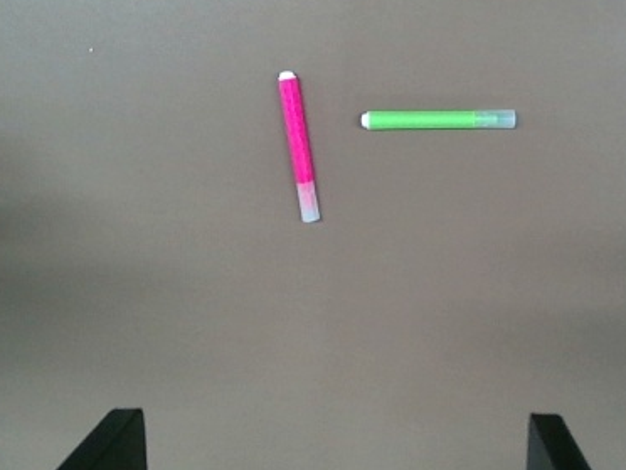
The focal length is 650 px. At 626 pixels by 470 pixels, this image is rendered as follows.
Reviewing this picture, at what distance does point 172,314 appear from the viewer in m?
0.638

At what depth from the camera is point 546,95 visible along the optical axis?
53.9 cm

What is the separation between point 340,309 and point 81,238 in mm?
249

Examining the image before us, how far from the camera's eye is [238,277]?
0.620m

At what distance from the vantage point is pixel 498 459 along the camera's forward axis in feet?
2.071

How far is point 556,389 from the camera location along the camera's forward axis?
0.605 m

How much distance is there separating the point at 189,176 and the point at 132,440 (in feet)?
1.527

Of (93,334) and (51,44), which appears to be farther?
(93,334)

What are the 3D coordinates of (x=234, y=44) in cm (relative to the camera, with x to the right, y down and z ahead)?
(-6.7, -16.5, 56.7)

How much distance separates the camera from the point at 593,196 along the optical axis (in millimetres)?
555

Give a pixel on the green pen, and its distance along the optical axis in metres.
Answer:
(438, 122), 0.551 metres

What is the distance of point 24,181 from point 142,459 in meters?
0.524

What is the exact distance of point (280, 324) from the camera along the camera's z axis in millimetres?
626

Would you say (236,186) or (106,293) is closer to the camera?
(236,186)

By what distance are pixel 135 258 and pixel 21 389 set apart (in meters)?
0.183

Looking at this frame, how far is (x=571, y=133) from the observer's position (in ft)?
1.786

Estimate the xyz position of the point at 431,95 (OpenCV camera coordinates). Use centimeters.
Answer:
(10.3, -12.2, 55.3)

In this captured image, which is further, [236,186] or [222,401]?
[222,401]
